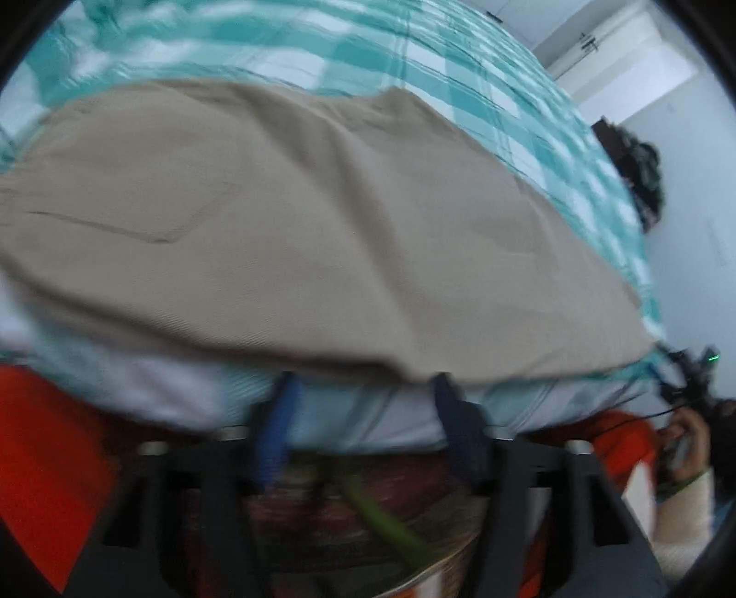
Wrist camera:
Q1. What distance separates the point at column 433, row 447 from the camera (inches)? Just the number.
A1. 8.6

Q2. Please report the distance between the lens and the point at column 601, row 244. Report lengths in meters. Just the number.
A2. 0.381

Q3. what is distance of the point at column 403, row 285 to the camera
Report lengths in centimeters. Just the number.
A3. 16.9

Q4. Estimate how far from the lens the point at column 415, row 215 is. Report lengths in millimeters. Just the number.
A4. 196

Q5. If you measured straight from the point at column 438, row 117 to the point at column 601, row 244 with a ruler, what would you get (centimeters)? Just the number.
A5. 40.5

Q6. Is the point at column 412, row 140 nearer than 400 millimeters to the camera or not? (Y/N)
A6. Y

